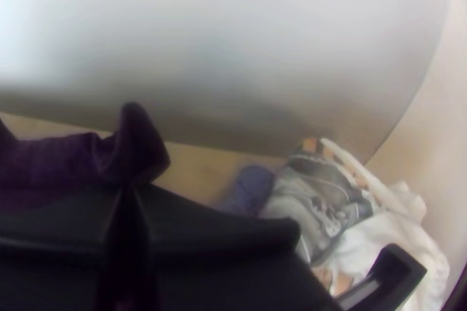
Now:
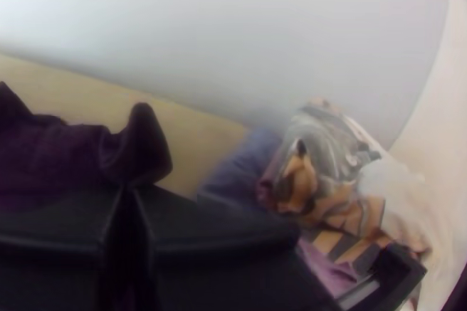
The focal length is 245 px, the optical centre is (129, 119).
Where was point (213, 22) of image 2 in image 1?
[195, 31]
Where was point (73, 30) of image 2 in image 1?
[53, 58]
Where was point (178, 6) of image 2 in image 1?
[154, 19]
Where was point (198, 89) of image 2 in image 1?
[191, 98]
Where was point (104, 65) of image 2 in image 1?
[92, 87]
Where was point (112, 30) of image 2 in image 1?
[91, 54]
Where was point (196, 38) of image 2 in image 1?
[179, 49]
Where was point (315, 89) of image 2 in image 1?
[315, 81]
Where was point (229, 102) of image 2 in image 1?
[225, 106]
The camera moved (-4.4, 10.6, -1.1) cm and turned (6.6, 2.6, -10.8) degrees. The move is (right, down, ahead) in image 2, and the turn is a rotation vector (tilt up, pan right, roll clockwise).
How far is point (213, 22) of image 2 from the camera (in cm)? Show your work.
Same point in image 1: (195, 31)
Lens distortion: too large to triangulate
Depth ≈ 44.2 cm
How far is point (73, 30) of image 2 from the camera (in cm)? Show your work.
Same point in image 1: (53, 58)
Lens distortion: too large to triangulate
Depth ≈ 57.2 cm
